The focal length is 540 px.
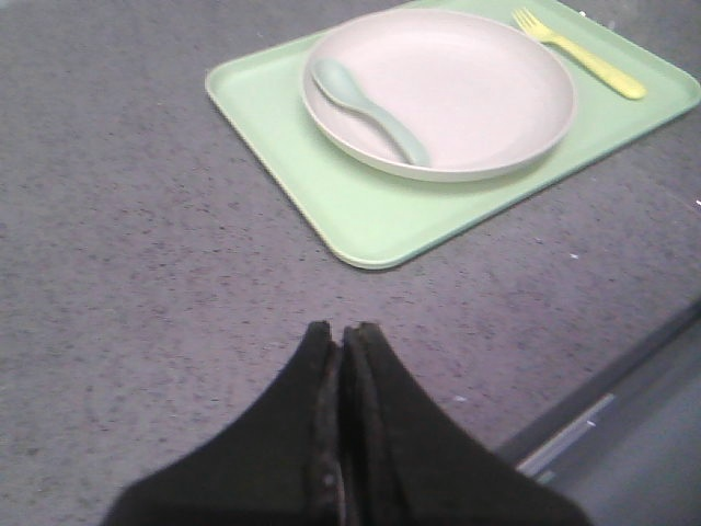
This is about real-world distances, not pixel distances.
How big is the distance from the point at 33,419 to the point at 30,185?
19.4cm

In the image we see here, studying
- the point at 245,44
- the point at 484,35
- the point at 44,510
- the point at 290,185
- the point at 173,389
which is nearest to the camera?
the point at 44,510

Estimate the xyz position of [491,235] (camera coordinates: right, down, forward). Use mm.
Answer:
(98, -3, 379)

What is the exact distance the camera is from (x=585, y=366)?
12.35 inches

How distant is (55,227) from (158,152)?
0.096 metres

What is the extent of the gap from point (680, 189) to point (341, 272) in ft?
0.878

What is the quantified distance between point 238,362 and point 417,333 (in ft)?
0.355

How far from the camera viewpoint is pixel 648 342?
327 mm

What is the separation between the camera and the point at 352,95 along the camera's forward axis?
458 millimetres

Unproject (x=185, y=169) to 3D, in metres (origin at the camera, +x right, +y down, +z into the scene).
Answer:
(-0.130, -0.054, 0.421)

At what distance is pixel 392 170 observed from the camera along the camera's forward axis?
38.8 centimetres

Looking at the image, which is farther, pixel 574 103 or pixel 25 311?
pixel 574 103

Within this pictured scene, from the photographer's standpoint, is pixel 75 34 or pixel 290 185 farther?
pixel 75 34

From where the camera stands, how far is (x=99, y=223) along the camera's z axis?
0.384 m

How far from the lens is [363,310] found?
1.108ft

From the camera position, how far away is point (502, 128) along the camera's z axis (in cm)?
44.7

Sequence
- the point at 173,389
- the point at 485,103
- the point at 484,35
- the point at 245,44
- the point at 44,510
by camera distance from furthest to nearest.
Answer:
the point at 245,44
the point at 484,35
the point at 485,103
the point at 173,389
the point at 44,510

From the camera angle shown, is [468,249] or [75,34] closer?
[468,249]

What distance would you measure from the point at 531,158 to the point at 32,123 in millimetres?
408

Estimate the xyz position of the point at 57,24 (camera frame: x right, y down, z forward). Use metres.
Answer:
(-0.307, -0.223, 0.565)

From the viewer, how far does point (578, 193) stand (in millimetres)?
407

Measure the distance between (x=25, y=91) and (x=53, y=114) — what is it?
1.95 inches

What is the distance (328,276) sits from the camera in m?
0.354
